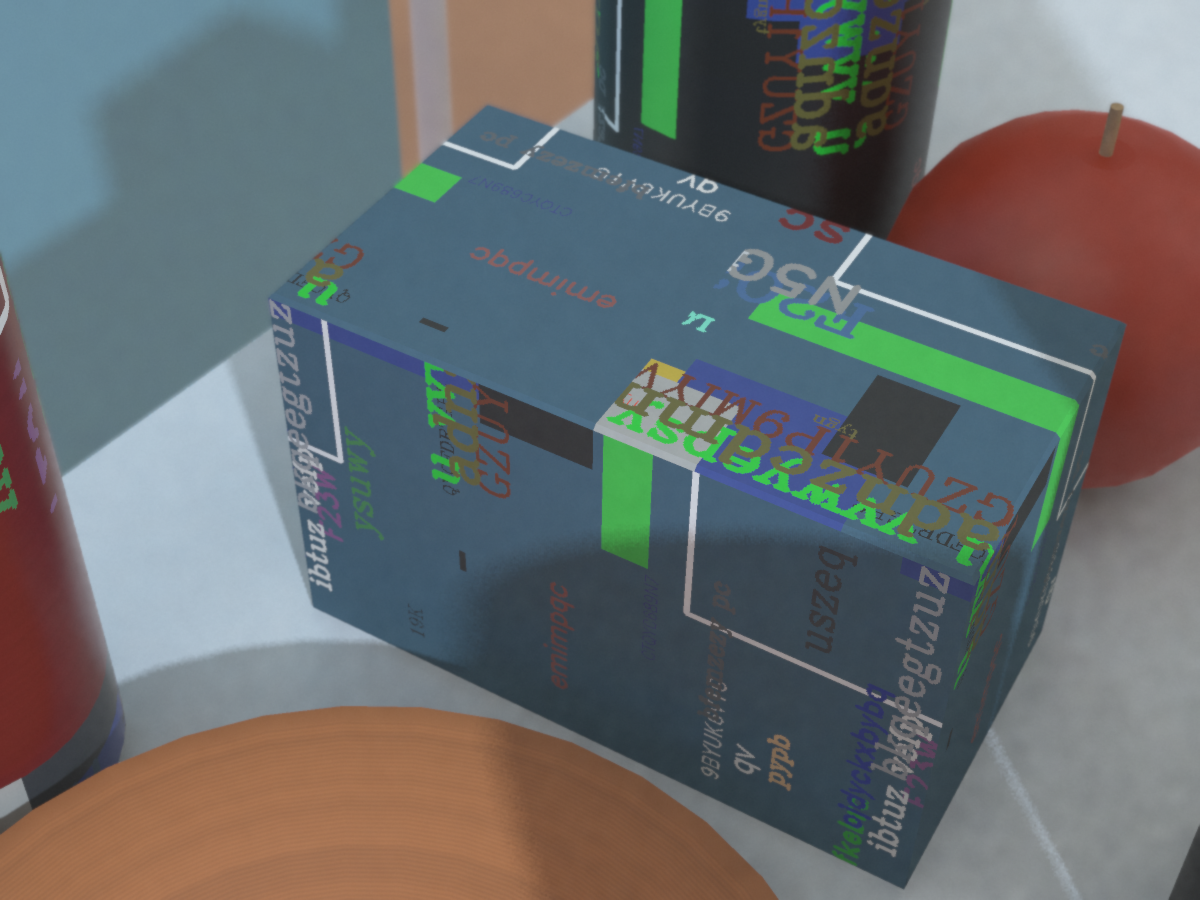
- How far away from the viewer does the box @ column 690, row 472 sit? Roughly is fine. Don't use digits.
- Two hundred sixty-nine millimetres.
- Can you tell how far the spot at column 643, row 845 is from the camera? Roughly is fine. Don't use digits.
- Two hundred ninety-one millimetres.
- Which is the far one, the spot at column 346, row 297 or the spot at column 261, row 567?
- The spot at column 261, row 567.
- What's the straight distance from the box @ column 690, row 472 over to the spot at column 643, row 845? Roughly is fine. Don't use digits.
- Sixty-four millimetres.
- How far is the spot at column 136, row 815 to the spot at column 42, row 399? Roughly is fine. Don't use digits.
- Five hundred seven millimetres.
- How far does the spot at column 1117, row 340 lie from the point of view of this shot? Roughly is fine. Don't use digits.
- Two hundred ninety-one millimetres.
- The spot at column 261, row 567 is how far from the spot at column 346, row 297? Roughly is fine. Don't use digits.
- Eighty-two millimetres.
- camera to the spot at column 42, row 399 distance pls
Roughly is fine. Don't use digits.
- Seven hundred sixty-nine millimetres.
